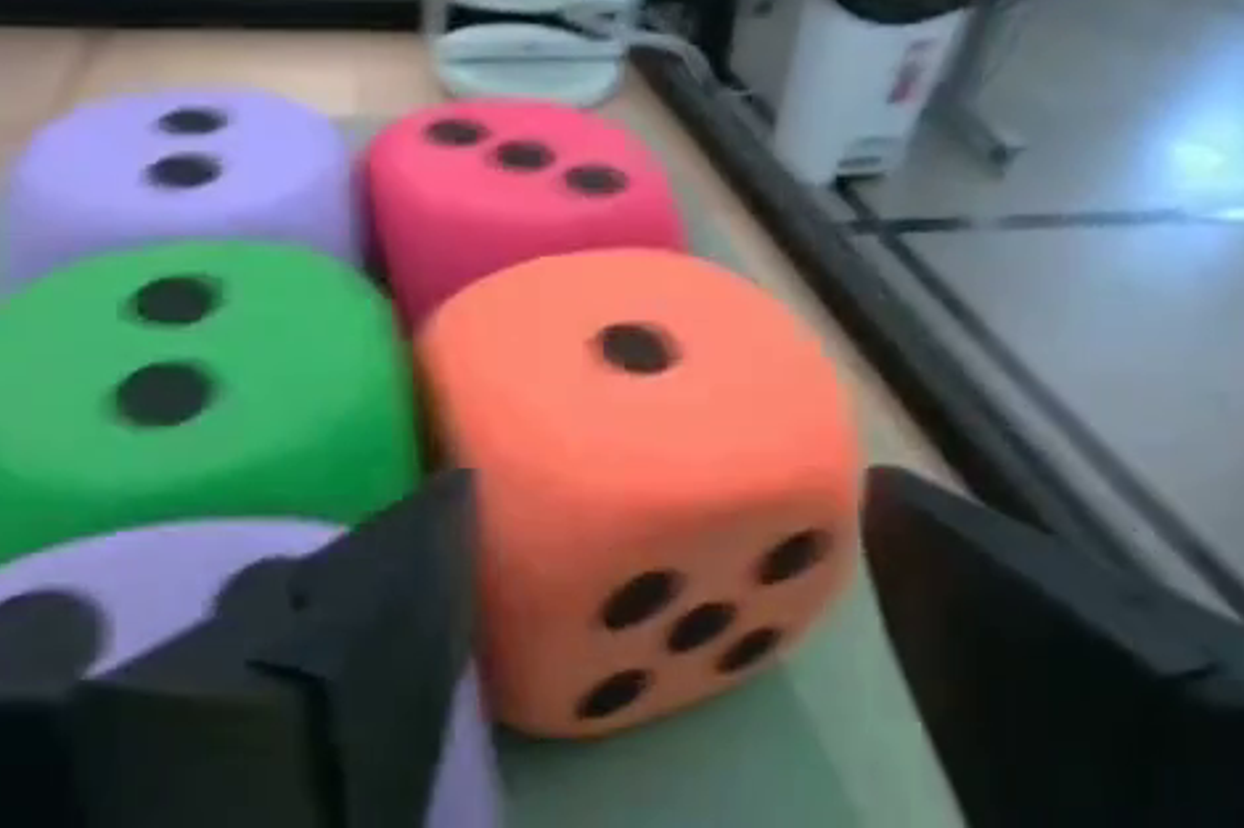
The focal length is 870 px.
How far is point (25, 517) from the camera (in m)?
0.127
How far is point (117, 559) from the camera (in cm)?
11.7
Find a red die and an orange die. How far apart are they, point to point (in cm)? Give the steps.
Red die: pixel (509, 181), depth: about 21.5 cm
Orange die: pixel (639, 392), depth: about 15.8 cm
Gap across the image: about 5.8 cm
Depth gap = 21.5 - 15.8 = 5.7 cm
Straight-line distance = sqrt(gap across the image^2 + depth gap^2) = sqrt(5.8^2 + 5.7^2) = 8.1 cm
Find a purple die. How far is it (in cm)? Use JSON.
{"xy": [168, 165], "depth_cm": 20.1}
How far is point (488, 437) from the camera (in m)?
0.148
